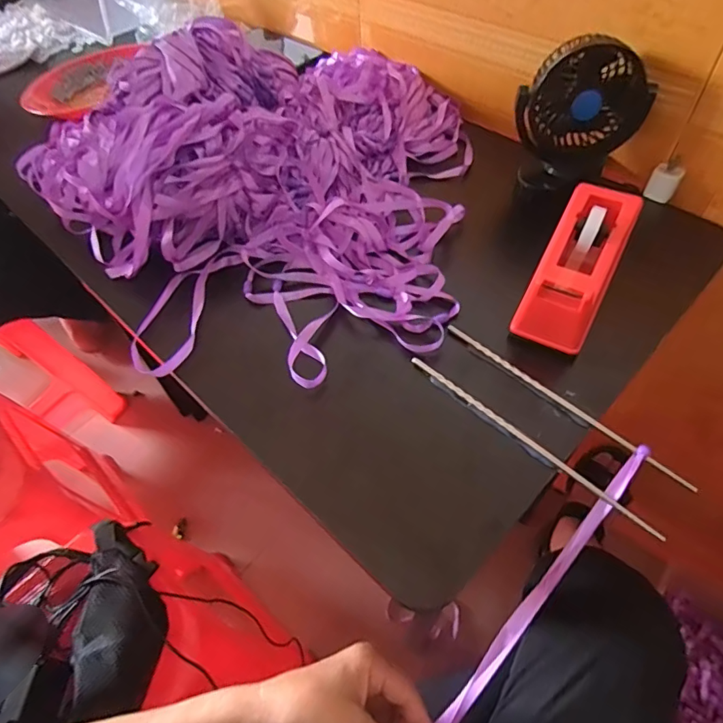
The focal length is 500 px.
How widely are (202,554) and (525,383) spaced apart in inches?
36.75

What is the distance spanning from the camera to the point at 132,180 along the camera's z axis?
0.470 m

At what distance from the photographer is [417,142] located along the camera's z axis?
2.042 ft

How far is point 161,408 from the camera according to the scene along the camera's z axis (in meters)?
1.398

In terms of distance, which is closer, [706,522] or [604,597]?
[604,597]

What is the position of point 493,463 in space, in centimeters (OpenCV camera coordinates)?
(10.0, 7.7, 37.7)

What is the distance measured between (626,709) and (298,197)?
54.9 cm

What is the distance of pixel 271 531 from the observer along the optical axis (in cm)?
112.4

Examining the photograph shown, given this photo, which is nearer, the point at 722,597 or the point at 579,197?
the point at 579,197

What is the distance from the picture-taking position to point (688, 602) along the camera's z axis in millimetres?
921

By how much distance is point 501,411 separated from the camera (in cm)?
40.2

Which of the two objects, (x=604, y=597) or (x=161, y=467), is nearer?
(x=604, y=597)

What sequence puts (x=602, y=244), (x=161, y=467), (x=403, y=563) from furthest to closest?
(x=161, y=467), (x=602, y=244), (x=403, y=563)

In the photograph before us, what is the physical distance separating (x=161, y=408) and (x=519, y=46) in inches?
47.65

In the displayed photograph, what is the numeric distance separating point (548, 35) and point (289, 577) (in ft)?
3.433

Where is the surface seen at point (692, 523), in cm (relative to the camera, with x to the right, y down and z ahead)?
(56.1, 27.5, 83.8)

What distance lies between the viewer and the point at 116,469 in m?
1.161

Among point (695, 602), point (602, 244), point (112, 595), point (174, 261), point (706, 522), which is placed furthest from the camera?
point (695, 602)

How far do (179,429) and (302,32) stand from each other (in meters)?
0.990

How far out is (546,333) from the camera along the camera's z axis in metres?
0.416

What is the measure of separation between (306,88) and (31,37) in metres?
0.687

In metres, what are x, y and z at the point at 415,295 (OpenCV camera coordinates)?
(0.051, -0.063, 0.476)

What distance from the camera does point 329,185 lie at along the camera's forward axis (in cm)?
55.9
